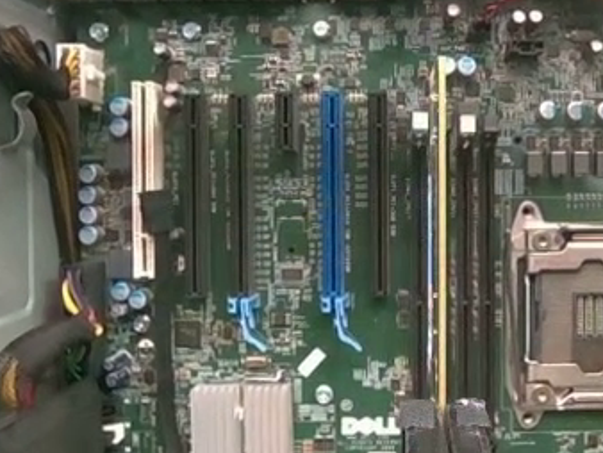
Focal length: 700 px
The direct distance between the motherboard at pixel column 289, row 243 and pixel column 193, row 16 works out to 11.2 centimeters.
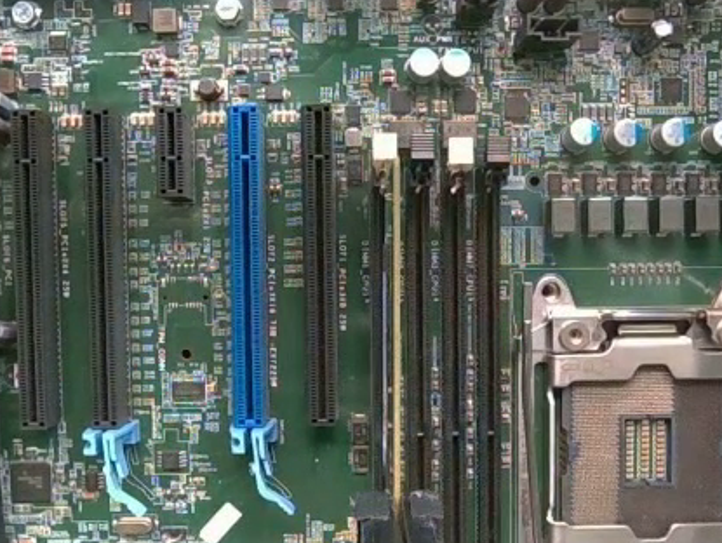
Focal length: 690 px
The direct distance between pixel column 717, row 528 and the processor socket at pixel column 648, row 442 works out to 3.3 centimeters.
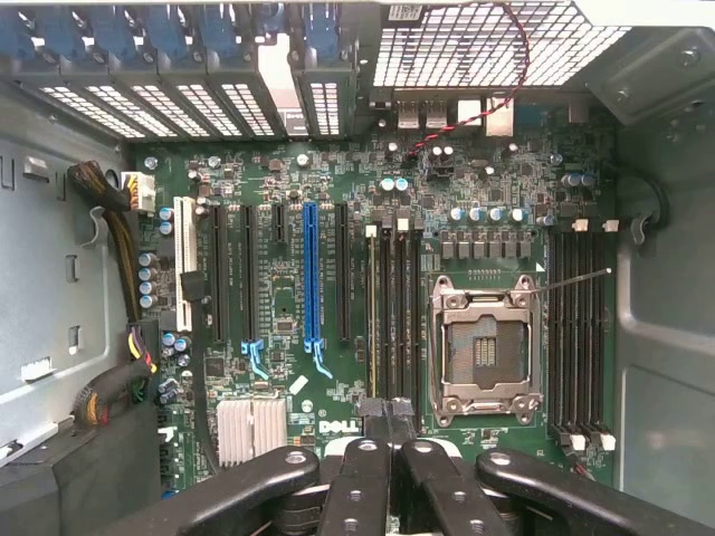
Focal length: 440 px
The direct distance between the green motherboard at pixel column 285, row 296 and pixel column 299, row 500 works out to 21.0 centimeters.
